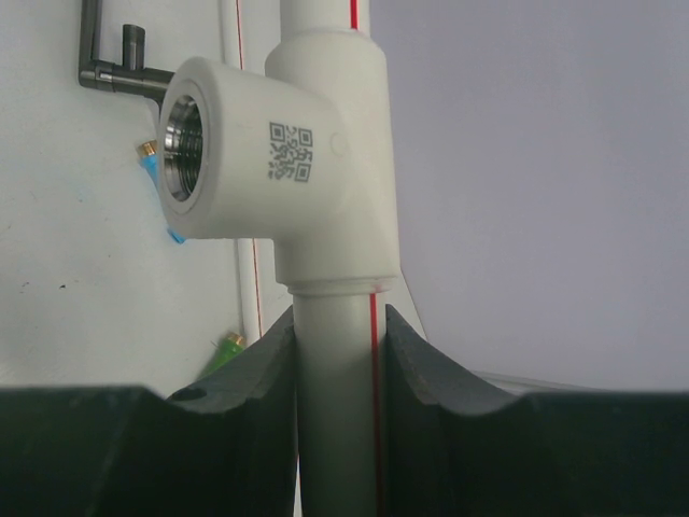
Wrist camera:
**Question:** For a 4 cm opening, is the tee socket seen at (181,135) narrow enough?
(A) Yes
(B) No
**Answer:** (B)

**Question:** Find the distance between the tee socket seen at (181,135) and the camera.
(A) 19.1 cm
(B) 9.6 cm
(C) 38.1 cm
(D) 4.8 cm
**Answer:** (B)

